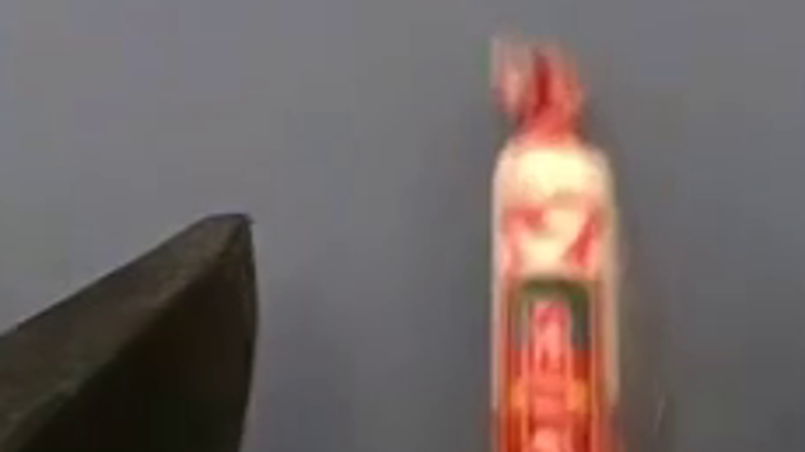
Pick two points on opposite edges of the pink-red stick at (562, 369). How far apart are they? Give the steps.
Actual size ≈ 1.4 cm
Endpoints: (491, 369), (624, 369)
Size in the image = 624 − 491 = 133 px
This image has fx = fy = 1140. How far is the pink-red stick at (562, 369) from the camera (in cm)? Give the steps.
Distance from the camera = focal length × actual size ÷ size in the image = 1140 × 1.4 ÷ 133 = 12.0 cm
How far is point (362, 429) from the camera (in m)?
0.118
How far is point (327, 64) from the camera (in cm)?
13.6
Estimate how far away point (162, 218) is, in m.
0.128
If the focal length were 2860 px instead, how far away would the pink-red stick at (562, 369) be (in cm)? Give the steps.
Distance from the camera = focal length × actual size ÷ size in the image = 2860 × 1.4 ÷ 133 = 30.1 cm
